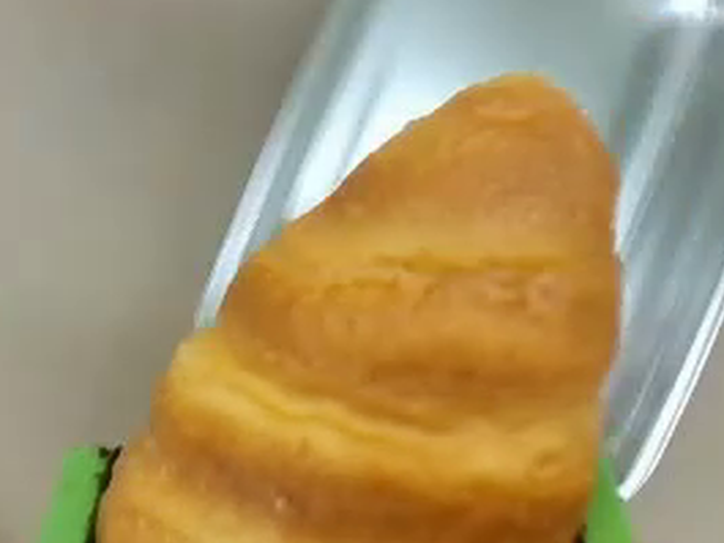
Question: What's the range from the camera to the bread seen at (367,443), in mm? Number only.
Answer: 110

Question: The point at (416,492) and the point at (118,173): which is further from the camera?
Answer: point at (118,173)

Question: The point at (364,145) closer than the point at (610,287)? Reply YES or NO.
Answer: NO

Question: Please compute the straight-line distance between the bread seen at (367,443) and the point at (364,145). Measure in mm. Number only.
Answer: 188

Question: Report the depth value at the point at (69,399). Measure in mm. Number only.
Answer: 285

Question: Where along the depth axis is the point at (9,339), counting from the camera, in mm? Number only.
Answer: 279

